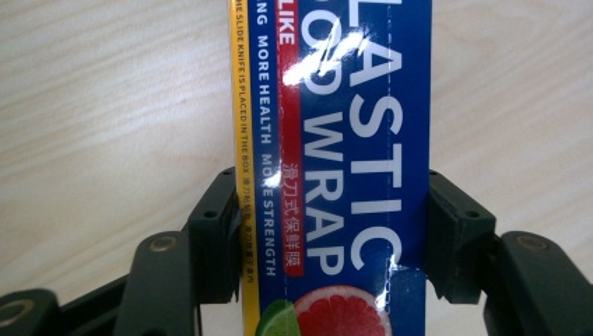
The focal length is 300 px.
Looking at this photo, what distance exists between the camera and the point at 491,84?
154 millimetres

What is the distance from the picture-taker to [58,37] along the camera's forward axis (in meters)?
0.119

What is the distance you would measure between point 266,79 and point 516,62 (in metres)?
0.145

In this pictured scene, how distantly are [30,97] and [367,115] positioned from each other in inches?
5.21

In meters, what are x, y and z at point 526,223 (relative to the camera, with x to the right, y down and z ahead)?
(0.131, 0.031, 0.171)

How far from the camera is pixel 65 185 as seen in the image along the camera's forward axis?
0.128m

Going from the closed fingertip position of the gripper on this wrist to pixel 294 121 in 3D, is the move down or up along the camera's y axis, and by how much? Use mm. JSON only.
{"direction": "up", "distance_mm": 20}

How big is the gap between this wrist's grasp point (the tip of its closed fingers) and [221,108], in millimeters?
58

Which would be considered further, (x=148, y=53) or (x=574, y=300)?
(x=148, y=53)

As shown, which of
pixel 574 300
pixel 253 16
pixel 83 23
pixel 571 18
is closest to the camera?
pixel 574 300

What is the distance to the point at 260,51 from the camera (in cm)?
7.9

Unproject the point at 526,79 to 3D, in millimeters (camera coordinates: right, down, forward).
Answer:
(119, -46, 156)

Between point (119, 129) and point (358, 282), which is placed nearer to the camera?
point (358, 282)

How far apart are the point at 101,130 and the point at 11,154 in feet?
0.116

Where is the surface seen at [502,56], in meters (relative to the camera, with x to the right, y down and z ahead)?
(0.104, -0.056, 0.152)

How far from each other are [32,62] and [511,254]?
0.170 meters

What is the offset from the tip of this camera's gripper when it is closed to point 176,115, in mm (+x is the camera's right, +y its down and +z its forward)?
(-62, -30, 18)

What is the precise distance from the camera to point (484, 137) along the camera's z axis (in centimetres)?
15.8

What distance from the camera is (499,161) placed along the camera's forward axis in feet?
0.531

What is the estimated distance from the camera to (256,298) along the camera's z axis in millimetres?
82

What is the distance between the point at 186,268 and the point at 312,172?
39mm

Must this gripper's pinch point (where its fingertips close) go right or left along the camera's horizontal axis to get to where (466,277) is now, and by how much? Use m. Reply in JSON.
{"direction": "right", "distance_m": 0.032}

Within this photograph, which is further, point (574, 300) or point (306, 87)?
point (306, 87)

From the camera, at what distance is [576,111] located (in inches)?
6.48

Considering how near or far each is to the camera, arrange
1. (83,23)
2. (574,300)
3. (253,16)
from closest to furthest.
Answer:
(574,300), (253,16), (83,23)

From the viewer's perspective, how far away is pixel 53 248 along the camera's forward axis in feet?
0.430

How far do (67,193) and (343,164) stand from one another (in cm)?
12.0
